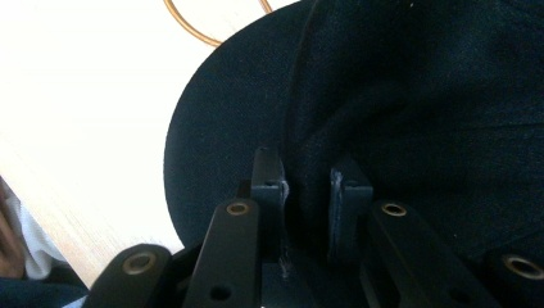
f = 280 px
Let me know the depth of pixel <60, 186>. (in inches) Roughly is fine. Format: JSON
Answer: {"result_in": 11}
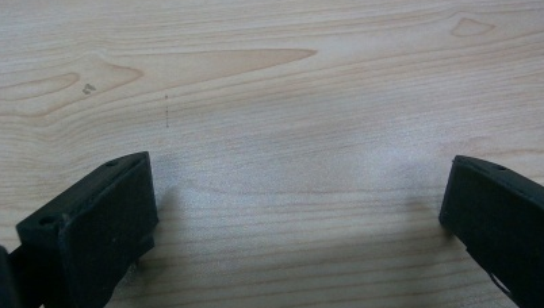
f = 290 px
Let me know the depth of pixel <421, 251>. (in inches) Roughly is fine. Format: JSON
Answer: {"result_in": 4}
